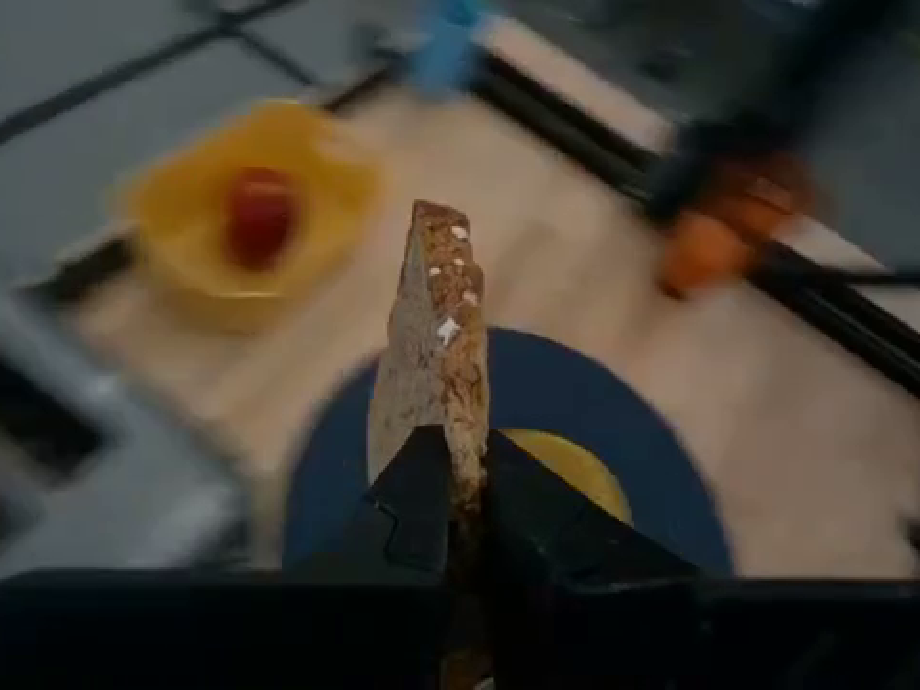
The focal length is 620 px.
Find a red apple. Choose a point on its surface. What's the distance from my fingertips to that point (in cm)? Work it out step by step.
Where the fingertips would meet: at (465, 459), depth ≈ 11.0 cm
Red apple: at (261, 200), depth ≈ 49.3 cm
Forward = object depth - fingertip depth = 49.3 - 11.0 = 38.3 cm
Right of the fingertips ≈ -12.7 cm
Down from the fingertips ≈ -13.9 cm
Straight-line distance = √(forward² + right² + down²) = √(38.3² + (-12.7)² + (-13.9)²) = 42.7 cm
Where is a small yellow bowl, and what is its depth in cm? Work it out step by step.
Location: (282, 137)
Edges: (162, 284), (345, 130)
Size in the image = √((345 - 162)² + (284 - 130)²) = 239 px
Physical size ≈ 21.4 cm
Distance = focal length · physical size / size in the image = 620 · 21.4 / 239 = 55.5 cm
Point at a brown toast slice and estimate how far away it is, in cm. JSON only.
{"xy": [432, 380], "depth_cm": 10.3}
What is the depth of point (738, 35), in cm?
280.4
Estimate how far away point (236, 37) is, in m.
2.036
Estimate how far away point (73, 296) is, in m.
0.494
